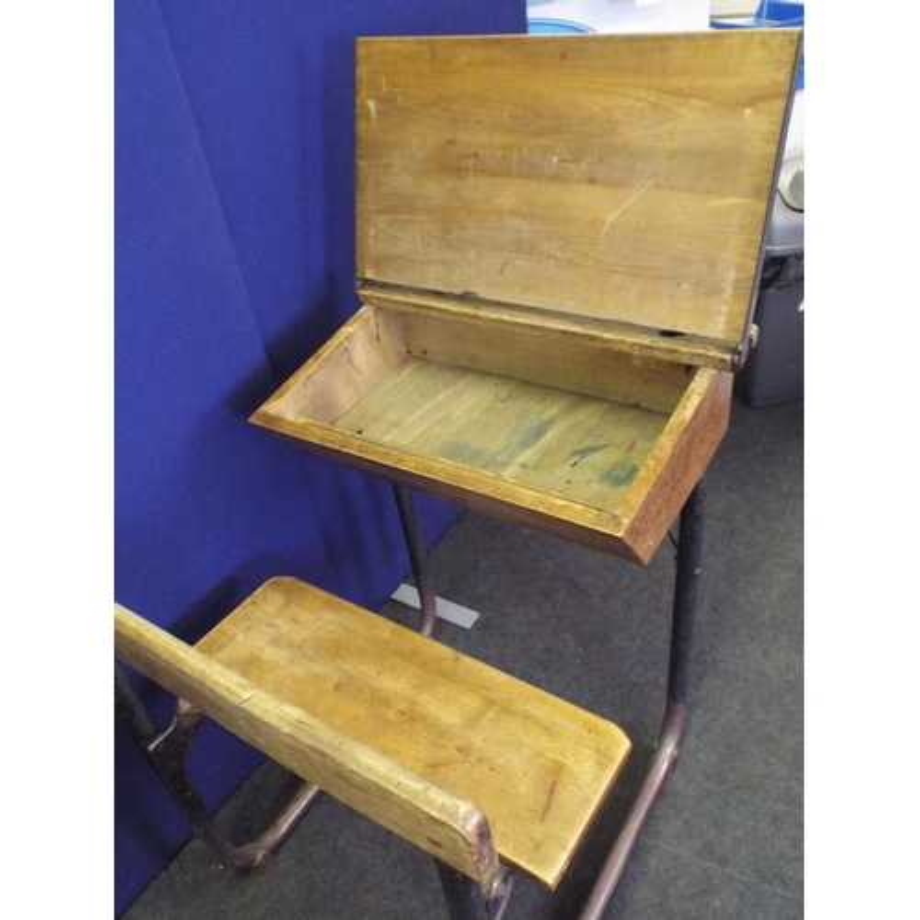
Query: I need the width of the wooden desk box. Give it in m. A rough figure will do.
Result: roughly 0.7 meters
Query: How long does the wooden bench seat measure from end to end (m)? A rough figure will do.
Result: roughly 0.6 meters
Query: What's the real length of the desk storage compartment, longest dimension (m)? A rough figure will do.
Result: roughly 0.6 meters
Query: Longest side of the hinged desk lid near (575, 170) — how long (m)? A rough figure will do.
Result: roughly 0.5 meters
